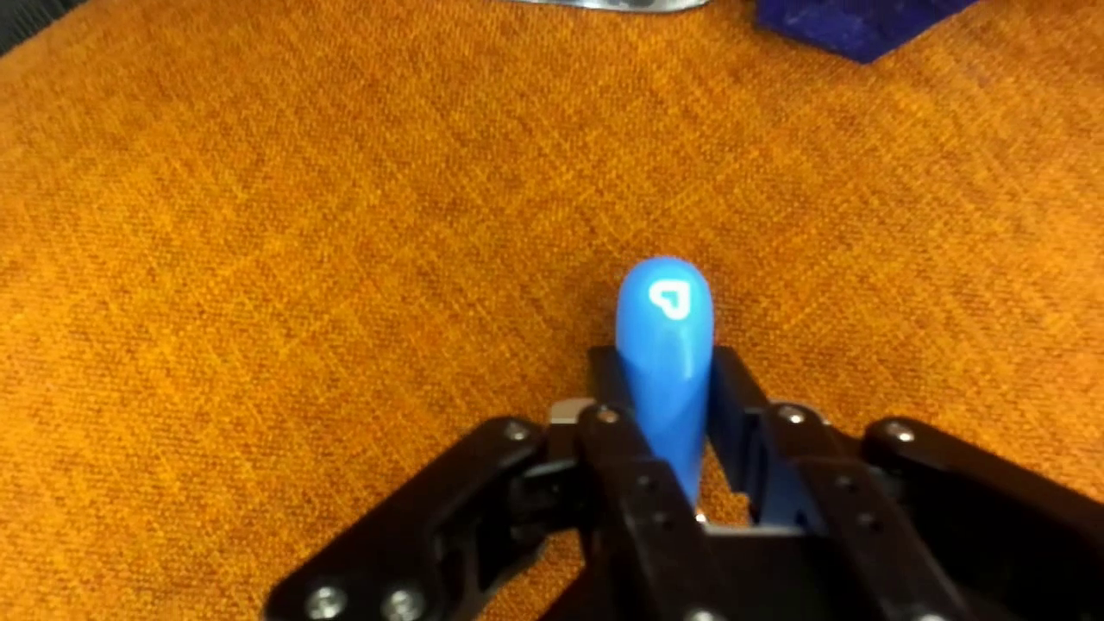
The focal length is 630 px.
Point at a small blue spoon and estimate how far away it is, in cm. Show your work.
Position in the image: (664, 324)
Opposite edges: (627, 381), (707, 381)
Size in the image = 707 - 627 = 80 px
Actual size ~ 1.9 cm
Distance from the camera = focal length * actual size / size in the image = 630 * 1.9 / 80 = 15.0 cm
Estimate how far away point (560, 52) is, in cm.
19.1
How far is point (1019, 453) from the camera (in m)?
0.17
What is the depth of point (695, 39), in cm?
19.1
